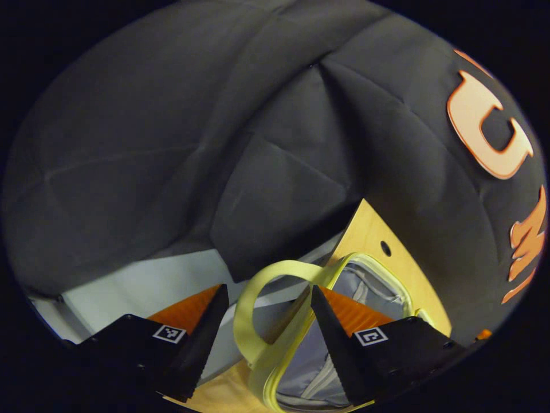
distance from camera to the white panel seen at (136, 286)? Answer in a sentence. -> The estimated depth of the white panel seen at (136, 286) from the camera is 558 millimetres.
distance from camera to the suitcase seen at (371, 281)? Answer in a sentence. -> The estimated depth of the suitcase seen at (371, 281) from the camera is 268 millimetres.
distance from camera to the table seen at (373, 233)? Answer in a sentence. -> The estimated depth of the table seen at (373, 233) from the camera is 482 millimetres.
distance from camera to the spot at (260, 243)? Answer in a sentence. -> The estimated depth of the spot at (260, 243) from the camera is 704 millimetres.
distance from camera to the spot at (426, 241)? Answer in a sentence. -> The estimated depth of the spot at (426, 241) from the camera is 485 millimetres.
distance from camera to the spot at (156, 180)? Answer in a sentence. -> The estimated depth of the spot at (156, 180) from the camera is 362 millimetres.
